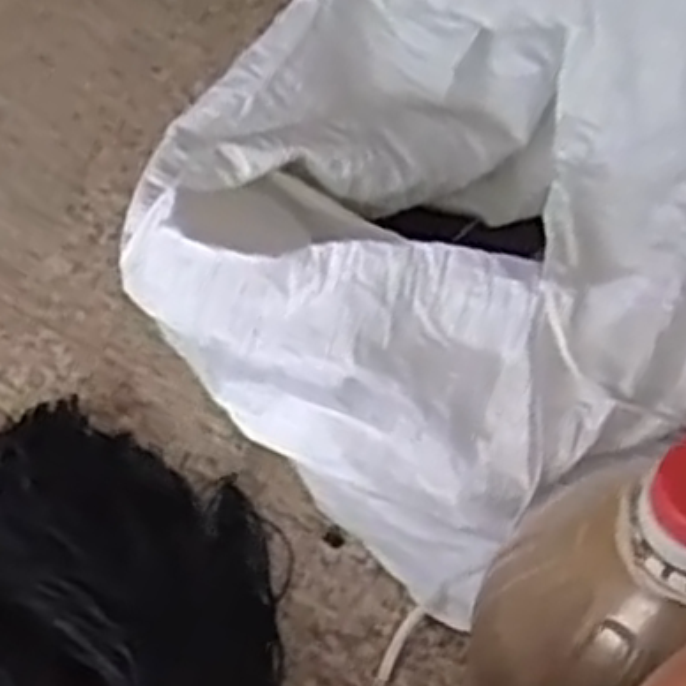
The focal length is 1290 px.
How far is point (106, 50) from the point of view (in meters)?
1.43

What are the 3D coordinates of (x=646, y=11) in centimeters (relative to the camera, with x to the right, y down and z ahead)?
(21.7, -23.5, 93.5)

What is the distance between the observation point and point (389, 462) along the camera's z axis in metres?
0.98

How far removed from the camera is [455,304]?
3.063 ft

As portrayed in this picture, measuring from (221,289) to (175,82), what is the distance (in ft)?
1.76

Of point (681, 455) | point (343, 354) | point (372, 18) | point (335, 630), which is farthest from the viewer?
point (372, 18)

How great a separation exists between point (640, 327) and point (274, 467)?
34.7 centimetres

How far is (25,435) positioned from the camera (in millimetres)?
1061

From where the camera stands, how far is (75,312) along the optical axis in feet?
3.90

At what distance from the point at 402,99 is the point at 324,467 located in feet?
1.33

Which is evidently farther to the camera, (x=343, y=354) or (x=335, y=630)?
(x=335, y=630)

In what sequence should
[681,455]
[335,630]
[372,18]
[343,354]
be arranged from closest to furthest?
1. [681,455]
2. [343,354]
3. [335,630]
4. [372,18]

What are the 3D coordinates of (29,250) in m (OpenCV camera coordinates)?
(-0.294, -0.085, 1.243)

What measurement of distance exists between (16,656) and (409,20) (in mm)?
635

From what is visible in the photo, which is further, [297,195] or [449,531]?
[297,195]

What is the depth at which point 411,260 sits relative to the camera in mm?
918

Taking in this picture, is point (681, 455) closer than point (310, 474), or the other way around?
point (681, 455)

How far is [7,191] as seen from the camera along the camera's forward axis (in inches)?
50.67

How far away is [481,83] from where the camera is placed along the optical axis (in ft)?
3.91

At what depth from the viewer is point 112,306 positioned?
1.19 m

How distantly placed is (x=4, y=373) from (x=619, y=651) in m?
0.70

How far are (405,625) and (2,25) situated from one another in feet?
2.61

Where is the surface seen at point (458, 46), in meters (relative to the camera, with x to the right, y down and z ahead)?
(0.103, -0.258, 1.158)
